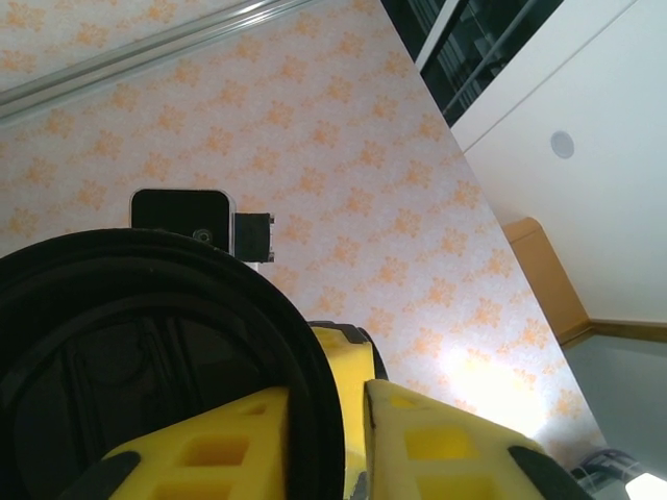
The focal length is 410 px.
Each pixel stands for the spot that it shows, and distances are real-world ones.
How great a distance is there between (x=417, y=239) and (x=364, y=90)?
29.9 centimetres

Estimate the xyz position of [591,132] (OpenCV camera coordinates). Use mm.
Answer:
(1055, -474, 1629)

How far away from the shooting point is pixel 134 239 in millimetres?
87

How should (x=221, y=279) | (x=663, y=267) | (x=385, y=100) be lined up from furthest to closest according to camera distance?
(x=663, y=267) > (x=385, y=100) > (x=221, y=279)

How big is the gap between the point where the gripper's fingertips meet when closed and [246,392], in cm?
2.1

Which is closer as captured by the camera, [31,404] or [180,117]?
[31,404]

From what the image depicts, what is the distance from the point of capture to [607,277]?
2017mm

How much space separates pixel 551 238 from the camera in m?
2.25

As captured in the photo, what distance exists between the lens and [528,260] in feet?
7.95

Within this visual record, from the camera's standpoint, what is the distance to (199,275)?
0.286 ft

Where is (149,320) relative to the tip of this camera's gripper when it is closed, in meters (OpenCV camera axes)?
(-0.044, -0.018, 0.003)

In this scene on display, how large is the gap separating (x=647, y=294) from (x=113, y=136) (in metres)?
2.18

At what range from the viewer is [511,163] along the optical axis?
2212 millimetres

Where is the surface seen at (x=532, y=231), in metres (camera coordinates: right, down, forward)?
(1.214, -0.115, 2.431)

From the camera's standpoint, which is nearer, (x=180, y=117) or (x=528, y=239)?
(x=180, y=117)

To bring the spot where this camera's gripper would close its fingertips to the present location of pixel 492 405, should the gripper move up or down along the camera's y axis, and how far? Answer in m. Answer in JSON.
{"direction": "down", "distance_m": 0.241}

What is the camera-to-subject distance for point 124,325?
96 mm

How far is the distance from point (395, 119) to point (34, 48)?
2.002 feet

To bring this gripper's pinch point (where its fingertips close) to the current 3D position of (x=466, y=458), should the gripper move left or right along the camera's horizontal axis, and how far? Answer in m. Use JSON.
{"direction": "right", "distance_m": 0.020}

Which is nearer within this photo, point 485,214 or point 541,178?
point 485,214

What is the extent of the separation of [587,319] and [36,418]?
9.270 feet

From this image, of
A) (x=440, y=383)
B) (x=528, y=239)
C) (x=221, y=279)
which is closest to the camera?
(x=221, y=279)

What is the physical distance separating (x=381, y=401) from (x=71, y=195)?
0.80 meters

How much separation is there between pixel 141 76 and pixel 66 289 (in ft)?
2.59

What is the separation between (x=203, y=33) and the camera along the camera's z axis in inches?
29.15

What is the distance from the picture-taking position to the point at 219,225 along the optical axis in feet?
0.58

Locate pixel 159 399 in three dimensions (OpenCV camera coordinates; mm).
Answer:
(-39, 34, 93)
